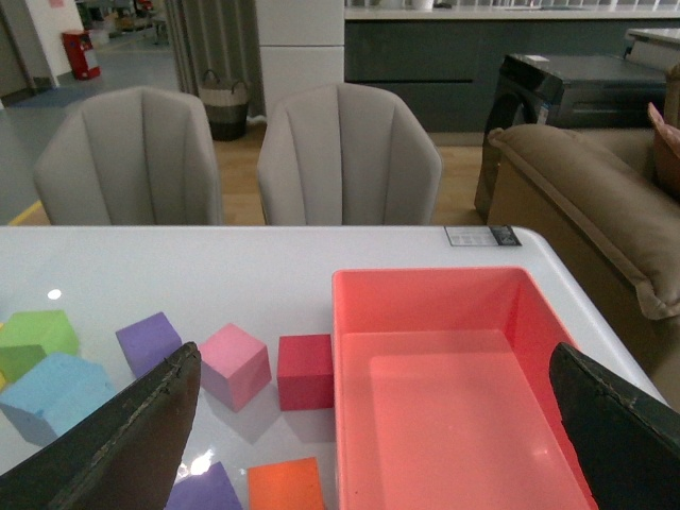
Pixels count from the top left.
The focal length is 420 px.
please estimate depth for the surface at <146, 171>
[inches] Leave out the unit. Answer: 44.3
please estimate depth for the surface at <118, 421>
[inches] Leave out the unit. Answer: 2.8
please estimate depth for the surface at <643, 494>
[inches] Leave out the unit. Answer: 2.9
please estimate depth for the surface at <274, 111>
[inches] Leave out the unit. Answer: 41.4
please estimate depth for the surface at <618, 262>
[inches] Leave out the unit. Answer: 37.7
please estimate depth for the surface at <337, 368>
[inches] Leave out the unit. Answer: 15.9
